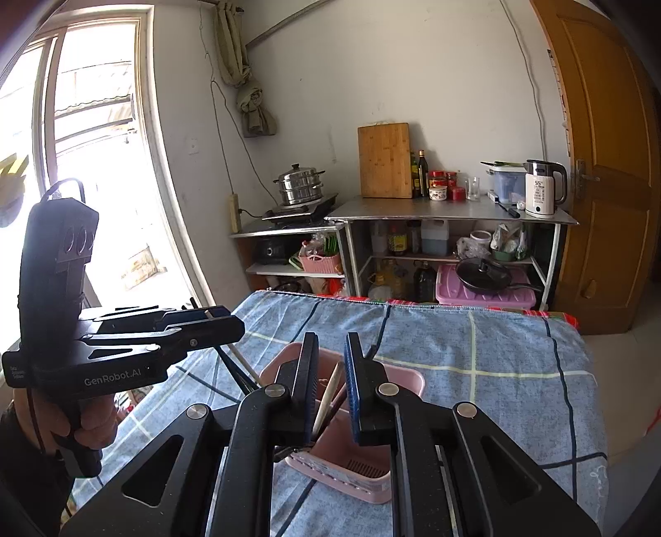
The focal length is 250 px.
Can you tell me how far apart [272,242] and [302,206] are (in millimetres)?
361

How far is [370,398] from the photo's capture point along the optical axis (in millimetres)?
75

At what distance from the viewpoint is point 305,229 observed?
3.988 ft

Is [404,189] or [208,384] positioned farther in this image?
[404,189]

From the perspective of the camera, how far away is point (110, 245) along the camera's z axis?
256.7 centimetres

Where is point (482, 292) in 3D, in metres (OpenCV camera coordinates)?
(0.715, 0.071, 1.028)

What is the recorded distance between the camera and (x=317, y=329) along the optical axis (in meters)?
0.494

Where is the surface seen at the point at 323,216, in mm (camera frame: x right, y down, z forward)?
(-30, -327, 1347)

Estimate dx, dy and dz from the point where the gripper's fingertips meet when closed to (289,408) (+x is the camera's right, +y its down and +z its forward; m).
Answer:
(-0.013, 0.005, -0.057)

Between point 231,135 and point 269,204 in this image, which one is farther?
point 269,204

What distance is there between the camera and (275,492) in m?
0.217

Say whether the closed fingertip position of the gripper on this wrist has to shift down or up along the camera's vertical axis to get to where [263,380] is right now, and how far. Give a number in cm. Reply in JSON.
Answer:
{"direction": "down", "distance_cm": 6.6}

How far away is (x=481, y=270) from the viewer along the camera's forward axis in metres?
1.075

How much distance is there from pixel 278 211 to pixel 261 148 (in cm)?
62.6

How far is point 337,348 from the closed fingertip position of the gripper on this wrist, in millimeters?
326

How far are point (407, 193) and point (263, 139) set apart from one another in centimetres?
107.5

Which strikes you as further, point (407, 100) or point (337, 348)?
point (407, 100)

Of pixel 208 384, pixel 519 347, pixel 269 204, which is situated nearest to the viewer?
pixel 519 347

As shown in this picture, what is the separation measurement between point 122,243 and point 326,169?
3.197 metres

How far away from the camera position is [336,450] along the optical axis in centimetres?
22.6

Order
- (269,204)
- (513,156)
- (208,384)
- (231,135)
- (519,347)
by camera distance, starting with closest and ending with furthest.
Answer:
(519,347) → (208,384) → (513,156) → (231,135) → (269,204)

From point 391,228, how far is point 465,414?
1.425 m

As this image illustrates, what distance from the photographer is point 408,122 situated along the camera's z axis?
1.194 m

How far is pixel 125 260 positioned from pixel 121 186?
1101 millimetres

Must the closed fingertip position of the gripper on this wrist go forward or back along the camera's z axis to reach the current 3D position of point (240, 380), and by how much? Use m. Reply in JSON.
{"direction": "forward", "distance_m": 0.089}

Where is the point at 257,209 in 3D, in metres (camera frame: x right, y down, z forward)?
(-0.478, -0.457, 1.632)

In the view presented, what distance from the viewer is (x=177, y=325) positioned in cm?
13.7
